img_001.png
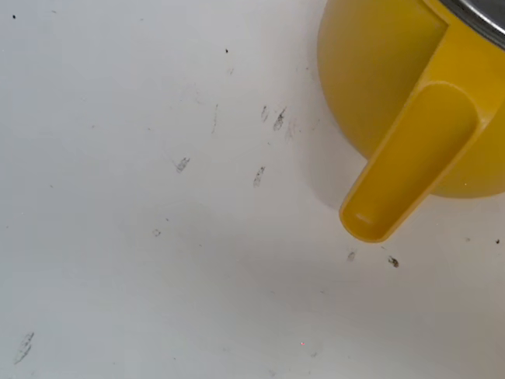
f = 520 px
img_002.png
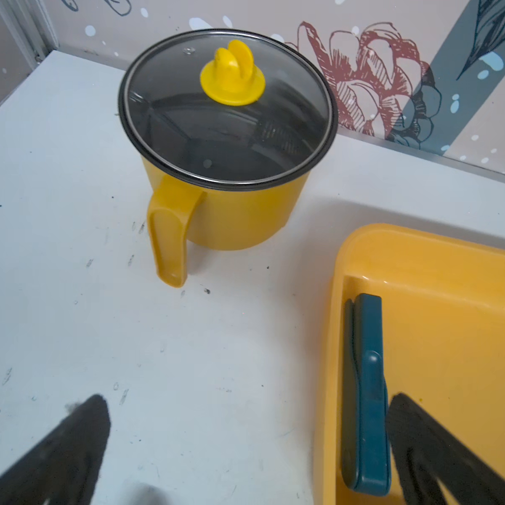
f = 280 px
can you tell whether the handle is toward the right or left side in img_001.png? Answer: Right.
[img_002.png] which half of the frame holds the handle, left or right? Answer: Left.
